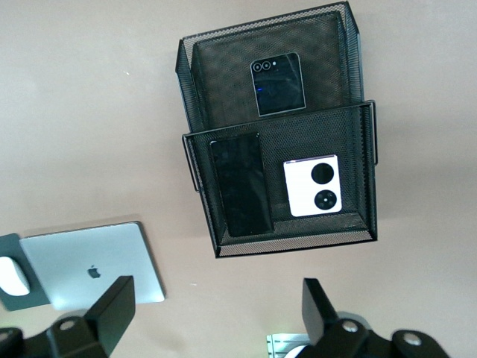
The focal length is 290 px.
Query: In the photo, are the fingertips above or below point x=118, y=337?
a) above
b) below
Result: a)
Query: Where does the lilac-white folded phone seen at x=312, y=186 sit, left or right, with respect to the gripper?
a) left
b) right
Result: b)
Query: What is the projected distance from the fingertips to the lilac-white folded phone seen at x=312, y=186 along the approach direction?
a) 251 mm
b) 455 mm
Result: a)
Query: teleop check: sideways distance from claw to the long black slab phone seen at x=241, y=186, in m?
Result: right: 0.015 m
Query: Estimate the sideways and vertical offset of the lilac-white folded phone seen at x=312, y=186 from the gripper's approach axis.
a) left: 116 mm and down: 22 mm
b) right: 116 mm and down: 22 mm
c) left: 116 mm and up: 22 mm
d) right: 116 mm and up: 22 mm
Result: d)
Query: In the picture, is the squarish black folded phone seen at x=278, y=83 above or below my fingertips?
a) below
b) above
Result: b)
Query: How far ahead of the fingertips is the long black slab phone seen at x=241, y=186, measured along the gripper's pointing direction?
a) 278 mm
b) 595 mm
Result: a)
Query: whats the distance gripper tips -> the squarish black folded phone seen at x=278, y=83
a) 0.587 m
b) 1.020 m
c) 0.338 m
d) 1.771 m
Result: c)
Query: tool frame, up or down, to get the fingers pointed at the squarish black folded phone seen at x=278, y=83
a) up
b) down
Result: a)
